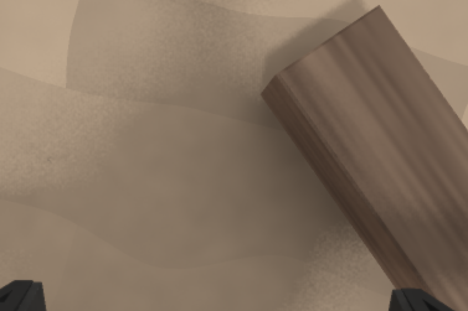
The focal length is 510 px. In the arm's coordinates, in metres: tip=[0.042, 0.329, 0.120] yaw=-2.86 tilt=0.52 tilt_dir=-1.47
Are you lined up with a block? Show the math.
Block: at (417, 181)
Spot straight below the gripper: (202, 278)
Error right in the picture ≈ 0.055 m
Error up in the picture ≈ 0.029 m
Picture right, in the arm's axes = (cos(yaw), sin(yaw)) = (cos(-2.86), sin(-2.86)) = (-0.961, -0.278)
Picture up, in the arm's axes = (-sin(yaw), cos(yaw)) = (0.278, -0.961)
Move = error right · picture right + error up · picture up = 0.055 · (-0.961, -0.278) + 0.029 · (0.278, -0.961) = (-0.045, -0.043) m
Target = tip + move = (0.042, 0.329) + (-0.045, -0.043) = (-0.003, 0.286) m
Distance to move = √((-0.045)² + (-0.043)²) = 0.062 m
Lined up (within 0.02 m)? 0.062 ≥ 0.02, so no
